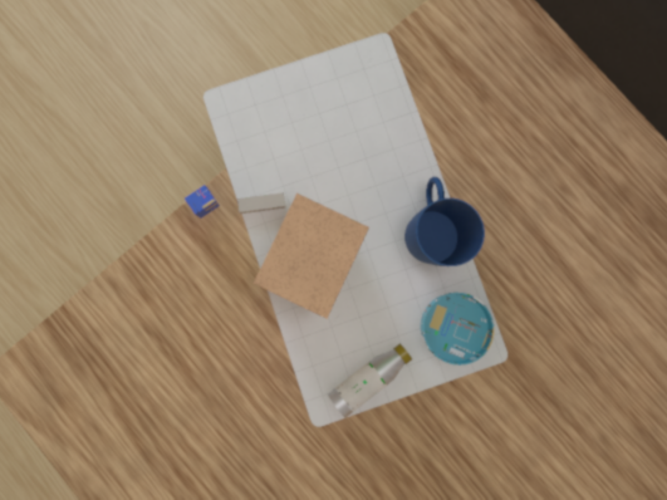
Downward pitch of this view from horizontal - 85 deg
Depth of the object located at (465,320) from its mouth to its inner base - 2 centimetres
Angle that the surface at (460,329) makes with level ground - 0 deg
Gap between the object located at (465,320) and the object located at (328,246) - 15 centimetres
